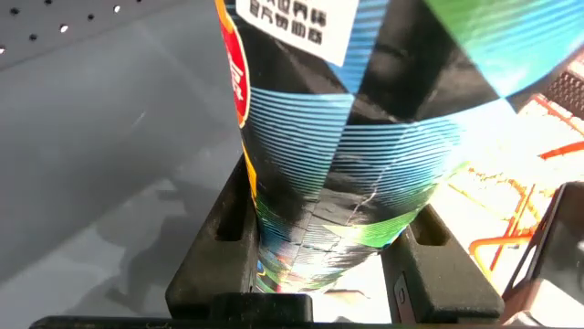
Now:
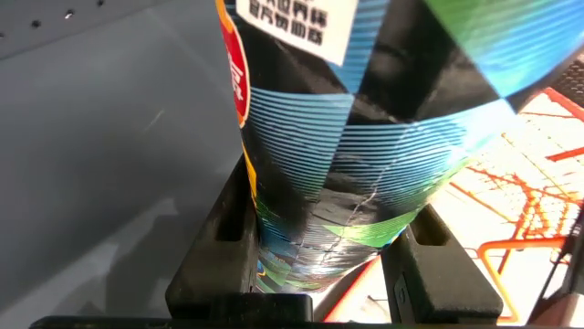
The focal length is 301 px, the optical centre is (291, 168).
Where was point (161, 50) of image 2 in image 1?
[145, 59]
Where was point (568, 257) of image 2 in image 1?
[534, 248]
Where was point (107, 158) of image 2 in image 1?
[95, 155]
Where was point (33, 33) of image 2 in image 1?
[30, 45]
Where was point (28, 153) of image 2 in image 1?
[26, 151]
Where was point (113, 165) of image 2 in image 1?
[100, 161]
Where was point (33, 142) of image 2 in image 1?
[30, 141]
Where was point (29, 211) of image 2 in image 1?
[26, 200]
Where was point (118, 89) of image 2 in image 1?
[106, 94]
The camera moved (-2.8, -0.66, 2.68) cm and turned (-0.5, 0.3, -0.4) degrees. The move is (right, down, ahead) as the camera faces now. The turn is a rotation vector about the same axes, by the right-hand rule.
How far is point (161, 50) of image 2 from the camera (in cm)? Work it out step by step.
Same point in image 1: (145, 59)
Lens distortion: small
Corrected for the turn = (145, 59) rotated by (0.5, -0.3, 0.4) degrees = (143, 55)
Disparity in x = 143 - 161 = -18 px
Pixels from centre = 143 - 291 = -148 px
Depth = (focal length * move right - pixels from centre * move ahead) / disparity = (301 * (-2.8) - (-148) * 2.68) / (-18) = (-842.8 - (-396.64)) / (-18) = -446.16 / (-18) = 24.8 cm
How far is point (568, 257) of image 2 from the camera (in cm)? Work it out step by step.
Same point in image 1: (534, 248)
Lens distortion: small
Corrected for the turn = (534, 248) rotated by (0.5, -0.3, 0.4) degrees = (530, 247)
Disparity in x = 530 - 568 = -38 px
Pixels from centre = 530 - 291 = 239 px
Depth = (focal length * move right - pixels from centre * move ahead) / disparity = (301 * (-2.8) - 239 * 2.68) / (-38) = (-842.8 - 640.52) / (-38) = -1483.32 / (-38) = 39.0 cm
